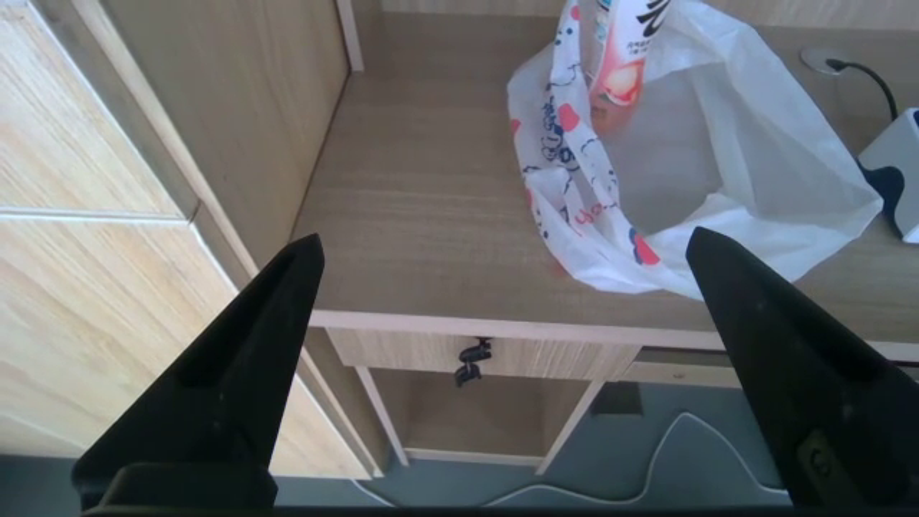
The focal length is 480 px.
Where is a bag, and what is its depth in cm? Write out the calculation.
Position in the image: (747, 158)
Endpoints: (542, 239), (786, 67)
Size in pixels = sqrt((786 - 542)**2 + (239 - 67)**2) = 299 px
Real size ~ 26.3 cm
Depth = focal length * real size / size in pixels = 480 * 26.3 / 299 = 42.2 cm
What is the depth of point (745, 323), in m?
0.104
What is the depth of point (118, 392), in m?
0.542
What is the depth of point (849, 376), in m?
0.083
